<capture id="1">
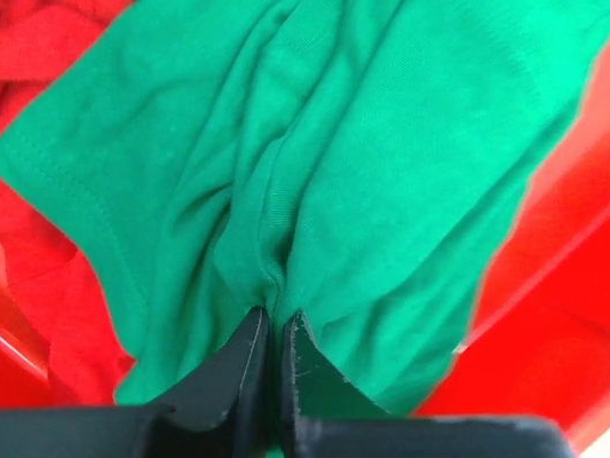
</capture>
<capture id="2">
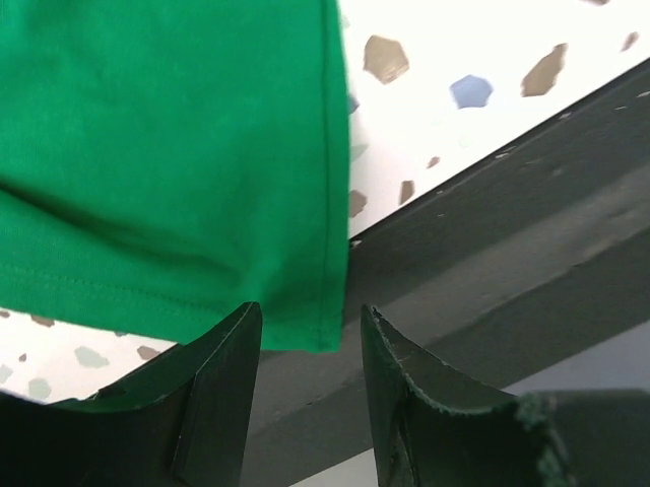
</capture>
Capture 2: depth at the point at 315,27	12.7 cm
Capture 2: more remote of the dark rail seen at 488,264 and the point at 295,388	the point at 295,388
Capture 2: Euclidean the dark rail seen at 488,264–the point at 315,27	11.4 cm
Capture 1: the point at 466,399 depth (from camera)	19.8 cm
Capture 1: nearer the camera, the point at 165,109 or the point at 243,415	the point at 243,415
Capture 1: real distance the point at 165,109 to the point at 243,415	12.7 cm
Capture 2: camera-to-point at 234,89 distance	13.5 cm
